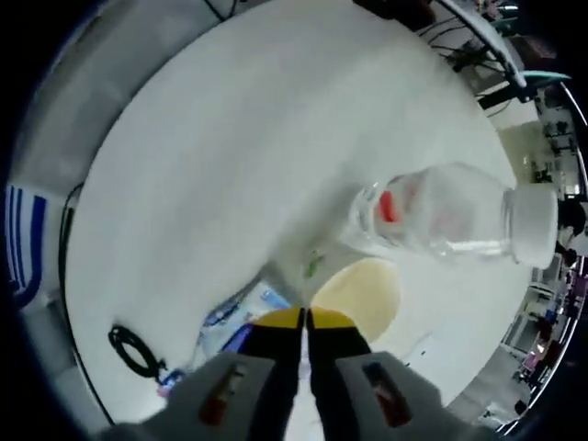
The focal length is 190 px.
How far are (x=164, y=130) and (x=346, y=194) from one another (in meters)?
0.22

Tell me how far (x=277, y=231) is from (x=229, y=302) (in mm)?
92

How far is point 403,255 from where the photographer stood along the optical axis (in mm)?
204

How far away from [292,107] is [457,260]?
30.9 centimetres

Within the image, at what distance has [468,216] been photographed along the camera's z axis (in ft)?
0.20

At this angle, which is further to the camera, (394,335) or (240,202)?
(394,335)

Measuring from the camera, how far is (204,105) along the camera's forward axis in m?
0.17

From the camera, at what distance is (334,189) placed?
18.8cm

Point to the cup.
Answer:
[362,294]

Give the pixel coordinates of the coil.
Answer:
[133, 348]

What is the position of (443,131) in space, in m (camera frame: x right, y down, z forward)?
(0.208, -0.135, 0.204)

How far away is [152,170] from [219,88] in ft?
0.39

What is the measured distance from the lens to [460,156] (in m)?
0.21

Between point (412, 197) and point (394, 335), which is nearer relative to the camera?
point (412, 197)

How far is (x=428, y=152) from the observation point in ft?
0.66

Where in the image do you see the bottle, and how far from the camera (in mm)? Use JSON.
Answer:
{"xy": [441, 220], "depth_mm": 72}

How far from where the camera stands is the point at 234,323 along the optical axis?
6.87 inches

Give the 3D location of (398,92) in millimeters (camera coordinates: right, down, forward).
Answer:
(129, -177, 192)

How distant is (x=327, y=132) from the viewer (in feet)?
0.60

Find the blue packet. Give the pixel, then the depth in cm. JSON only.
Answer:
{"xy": [230, 322], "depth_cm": 17.4}

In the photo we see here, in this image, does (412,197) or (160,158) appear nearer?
(412,197)
